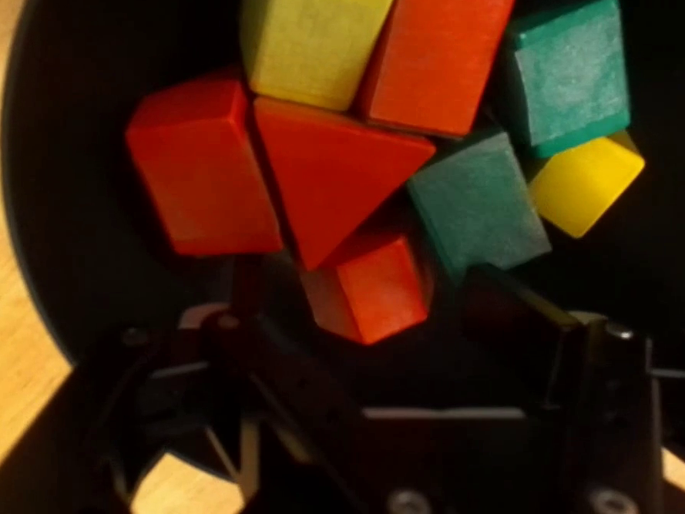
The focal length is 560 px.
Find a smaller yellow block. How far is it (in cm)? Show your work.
Location: (585, 183)
Edges: (559, 153), (614, 203)
Size in pixels = sqrt((614 - 559)^2 + (203 - 153)^2) = 74 px
Actual size: about 1.9 cm
Distance = focal length * actual size / size in pixels = 560 * 1.9 / 74 = 14.4 cm
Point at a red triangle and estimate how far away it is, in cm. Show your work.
Location: (335, 171)
Edges: (262, 97), (374, 210)
Size in pixels = sqrt((374 - 262)^2 + (210 - 97)^2) = 159 px
Actual size: about 3.9 cm
Distance = focal length * actual size / size in pixels = 560 * 3.9 / 159 = 13.7 cm
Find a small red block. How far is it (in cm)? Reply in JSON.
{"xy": [381, 291], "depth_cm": 15.1}
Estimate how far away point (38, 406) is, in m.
0.09
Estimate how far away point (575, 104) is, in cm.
13.7
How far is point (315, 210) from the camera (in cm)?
14.0
